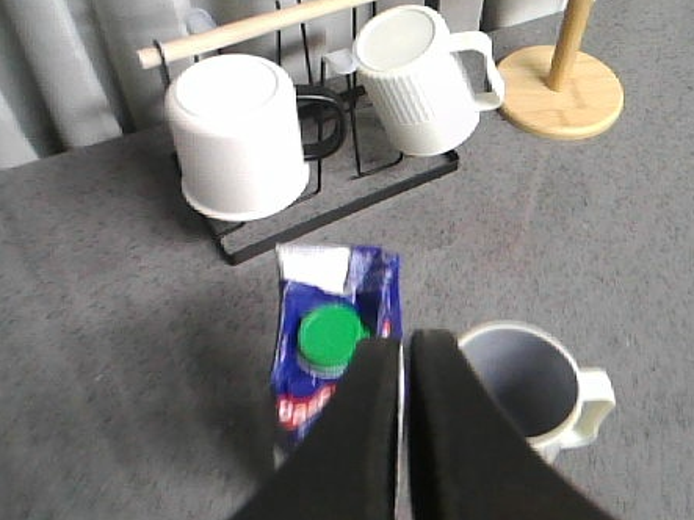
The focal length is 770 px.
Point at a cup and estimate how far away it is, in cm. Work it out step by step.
Pixel: (426, 102)
Edge pixels: (400, 7), (463, 140)
Size in the image = √((463 - 400)² + (140 - 7)²) = 147 px
Physical size ≈ 11.9 cm
Depth = focal length × physical size / size in the image = 770 × 11.9 / 147 = 62.3 cm
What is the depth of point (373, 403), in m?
0.092
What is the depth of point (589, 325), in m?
0.613
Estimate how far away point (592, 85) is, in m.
0.797
